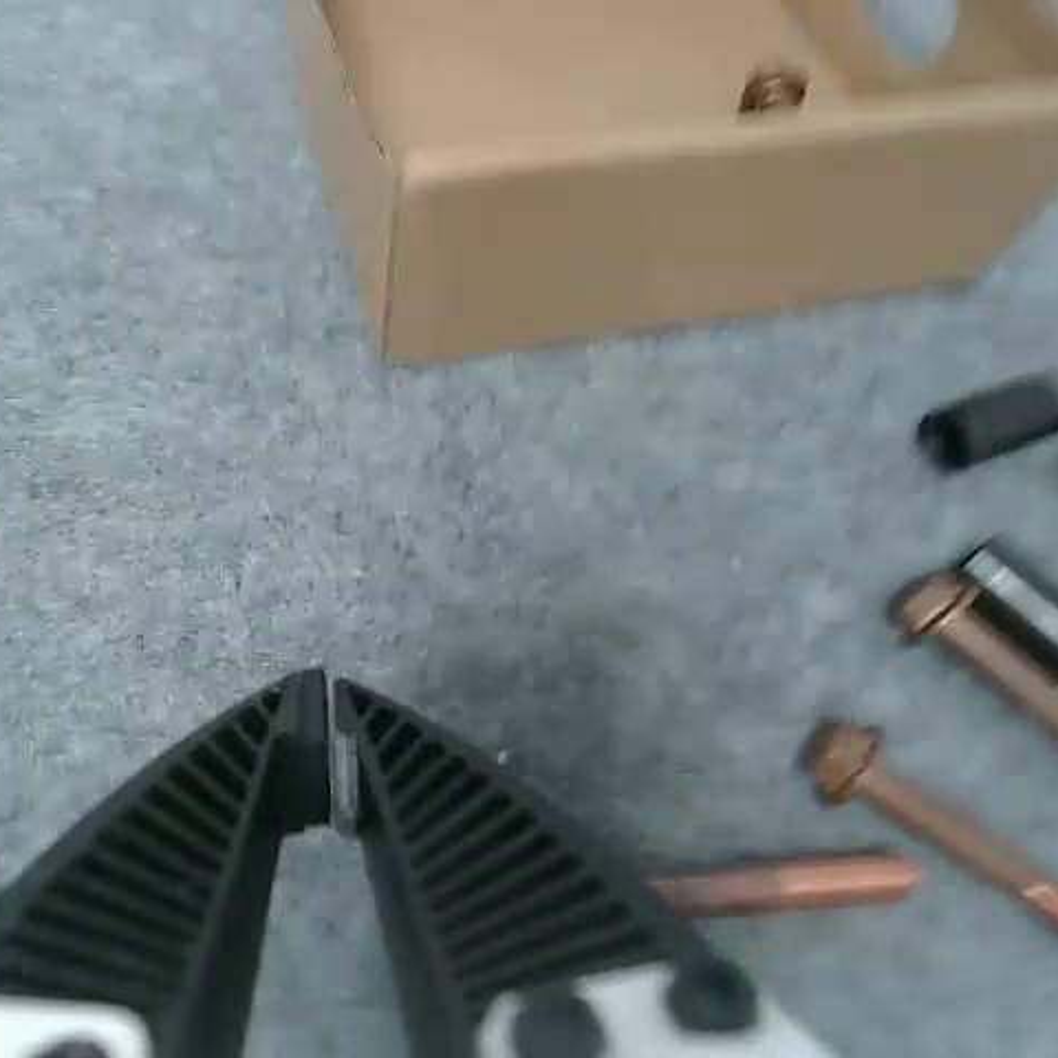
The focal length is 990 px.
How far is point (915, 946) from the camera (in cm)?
20.4
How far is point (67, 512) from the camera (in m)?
0.242
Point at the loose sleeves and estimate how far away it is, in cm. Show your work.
Location: (992, 424)
Opposite edges: (982, 391), (1004, 453)
Span in pixels = sqrt((1004 - 982)^2 + (453 - 391)^2) = 66 px
Physical span: about 1.7 cm
Distance from the camera = focal length * physical span / span in pixels = 990 * 1.7 / 66 = 25.5 cm
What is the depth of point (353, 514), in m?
0.247
